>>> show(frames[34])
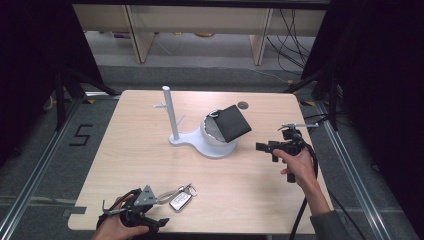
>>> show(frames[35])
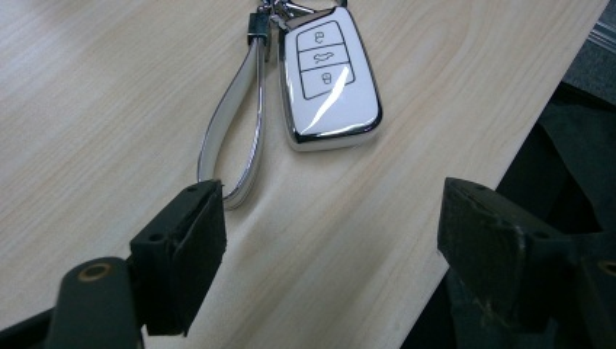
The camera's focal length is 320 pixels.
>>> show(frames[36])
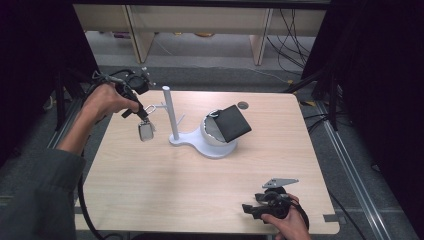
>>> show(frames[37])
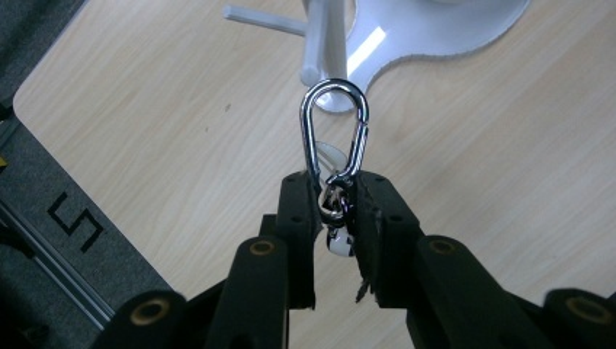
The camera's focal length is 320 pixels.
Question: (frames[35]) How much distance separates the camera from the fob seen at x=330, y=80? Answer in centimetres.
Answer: 13.2 centimetres.

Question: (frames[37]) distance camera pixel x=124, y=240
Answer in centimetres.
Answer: 108.6 centimetres.

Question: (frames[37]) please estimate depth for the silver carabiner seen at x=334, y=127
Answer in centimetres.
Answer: 32.2 centimetres.

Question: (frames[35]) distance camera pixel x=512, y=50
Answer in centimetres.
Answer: 16.0 centimetres.

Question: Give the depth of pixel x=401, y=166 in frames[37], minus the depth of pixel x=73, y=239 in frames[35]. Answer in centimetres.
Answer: 19.3 centimetres.

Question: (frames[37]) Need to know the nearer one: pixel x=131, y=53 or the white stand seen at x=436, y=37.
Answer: The white stand seen at x=436, y=37.

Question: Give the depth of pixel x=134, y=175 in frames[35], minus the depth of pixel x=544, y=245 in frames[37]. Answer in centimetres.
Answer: -17.0 centimetres.

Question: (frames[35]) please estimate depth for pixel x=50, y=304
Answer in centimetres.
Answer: 11.5 centimetres.

